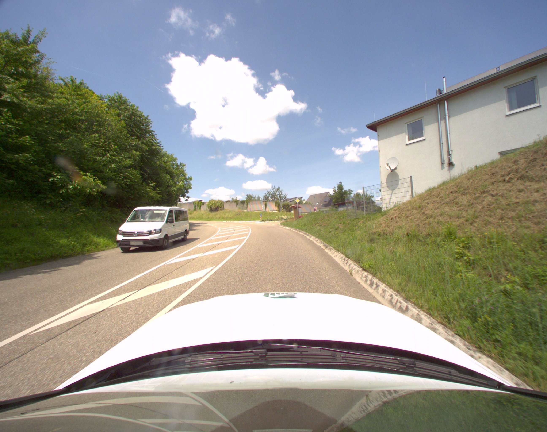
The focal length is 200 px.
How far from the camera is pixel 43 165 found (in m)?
11.2

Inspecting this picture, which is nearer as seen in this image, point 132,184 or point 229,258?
point 229,258

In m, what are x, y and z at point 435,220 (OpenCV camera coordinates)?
(4.07, 0.16, 5.27)

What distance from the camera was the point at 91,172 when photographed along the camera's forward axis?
1305cm

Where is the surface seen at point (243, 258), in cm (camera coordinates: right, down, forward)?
(-132, 165, 788)

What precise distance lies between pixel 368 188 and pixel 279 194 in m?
55.7

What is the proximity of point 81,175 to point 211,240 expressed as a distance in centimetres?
865

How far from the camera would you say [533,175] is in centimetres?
400

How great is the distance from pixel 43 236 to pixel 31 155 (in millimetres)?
4439

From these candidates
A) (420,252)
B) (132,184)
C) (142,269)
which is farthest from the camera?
(132,184)

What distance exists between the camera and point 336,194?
1778 inches

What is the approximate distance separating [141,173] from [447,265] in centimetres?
2582

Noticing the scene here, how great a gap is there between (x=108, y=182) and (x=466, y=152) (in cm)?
2108

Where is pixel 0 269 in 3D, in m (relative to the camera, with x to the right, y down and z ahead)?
(-9.12, 1.77, 6.74)

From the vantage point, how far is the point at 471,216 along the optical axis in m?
4.36

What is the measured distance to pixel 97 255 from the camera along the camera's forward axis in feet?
31.2

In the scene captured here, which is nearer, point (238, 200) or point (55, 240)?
point (55, 240)

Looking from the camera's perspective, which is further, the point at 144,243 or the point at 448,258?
the point at 144,243

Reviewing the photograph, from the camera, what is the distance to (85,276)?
5816mm

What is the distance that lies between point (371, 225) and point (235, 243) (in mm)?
7511

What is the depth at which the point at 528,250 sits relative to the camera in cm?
287

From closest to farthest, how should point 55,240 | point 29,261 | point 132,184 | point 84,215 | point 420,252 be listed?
point 420,252 < point 29,261 < point 55,240 < point 84,215 < point 132,184

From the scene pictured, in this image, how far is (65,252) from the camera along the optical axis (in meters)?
9.17
